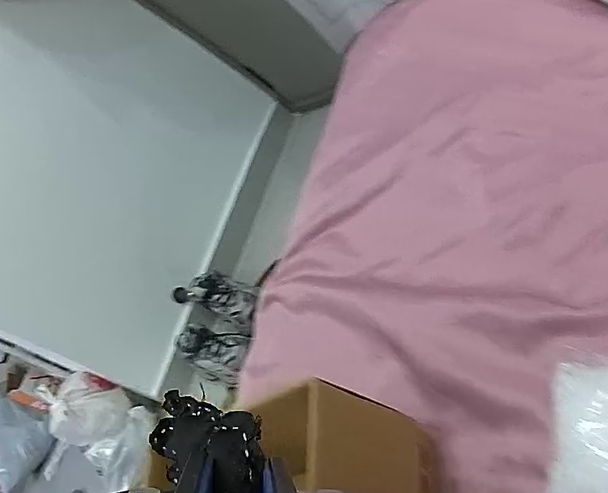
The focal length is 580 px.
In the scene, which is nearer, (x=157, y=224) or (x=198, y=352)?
(x=198, y=352)

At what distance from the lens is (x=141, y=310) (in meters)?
1.43

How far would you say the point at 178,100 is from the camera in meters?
1.55

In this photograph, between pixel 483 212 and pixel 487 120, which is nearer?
pixel 483 212

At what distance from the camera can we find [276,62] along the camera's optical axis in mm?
1608

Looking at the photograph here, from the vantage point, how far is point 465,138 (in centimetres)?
41.9

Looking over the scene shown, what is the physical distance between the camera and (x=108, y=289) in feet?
4.53

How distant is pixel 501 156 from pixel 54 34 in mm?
1313

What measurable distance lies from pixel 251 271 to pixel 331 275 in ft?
3.55

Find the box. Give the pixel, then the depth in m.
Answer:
[348, 436], 0.265 m

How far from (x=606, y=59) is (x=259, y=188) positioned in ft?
4.47

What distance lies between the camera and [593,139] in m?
0.33

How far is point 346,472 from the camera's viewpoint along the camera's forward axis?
25.3 cm

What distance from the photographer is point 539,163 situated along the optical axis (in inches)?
14.00

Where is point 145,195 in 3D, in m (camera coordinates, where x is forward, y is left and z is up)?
(1.466, 0.404, 0.138)

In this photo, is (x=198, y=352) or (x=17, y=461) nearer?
(x=198, y=352)

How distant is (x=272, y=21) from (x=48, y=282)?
86.7cm

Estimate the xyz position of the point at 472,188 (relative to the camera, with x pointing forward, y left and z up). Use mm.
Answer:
(390, -116, 41)
